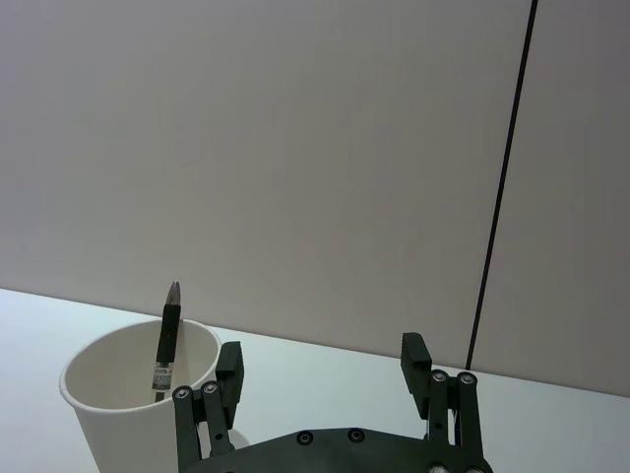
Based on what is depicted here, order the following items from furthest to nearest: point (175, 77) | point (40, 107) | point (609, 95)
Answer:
1. point (40, 107)
2. point (175, 77)
3. point (609, 95)

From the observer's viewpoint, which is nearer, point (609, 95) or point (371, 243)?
point (609, 95)

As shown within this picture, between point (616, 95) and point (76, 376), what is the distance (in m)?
0.402

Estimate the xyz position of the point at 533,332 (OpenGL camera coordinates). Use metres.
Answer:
(0.203, -0.088, -0.354)

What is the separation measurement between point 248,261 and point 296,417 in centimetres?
16.4

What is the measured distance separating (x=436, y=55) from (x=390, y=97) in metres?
0.046

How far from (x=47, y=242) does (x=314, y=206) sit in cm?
36.5

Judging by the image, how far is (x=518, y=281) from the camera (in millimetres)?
341

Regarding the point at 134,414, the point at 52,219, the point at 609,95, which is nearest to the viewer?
the point at 134,414

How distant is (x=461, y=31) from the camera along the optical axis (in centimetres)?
28.7

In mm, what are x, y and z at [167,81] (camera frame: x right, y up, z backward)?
(-140, 150, -372)

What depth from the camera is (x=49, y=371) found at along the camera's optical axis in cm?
38.9

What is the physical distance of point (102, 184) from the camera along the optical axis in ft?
1.440

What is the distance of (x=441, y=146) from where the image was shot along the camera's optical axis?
321mm

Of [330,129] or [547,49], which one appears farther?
[330,129]

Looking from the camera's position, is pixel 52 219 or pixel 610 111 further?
pixel 52 219

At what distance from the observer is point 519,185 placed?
12.32 inches

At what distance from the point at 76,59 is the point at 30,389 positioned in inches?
12.93

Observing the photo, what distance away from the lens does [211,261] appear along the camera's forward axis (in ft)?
1.425

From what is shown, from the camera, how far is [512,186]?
315mm

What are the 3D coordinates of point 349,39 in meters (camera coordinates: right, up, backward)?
(0.030, 0.160, -0.312)

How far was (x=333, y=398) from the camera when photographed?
0.357 m

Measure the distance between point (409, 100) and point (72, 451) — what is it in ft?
1.281
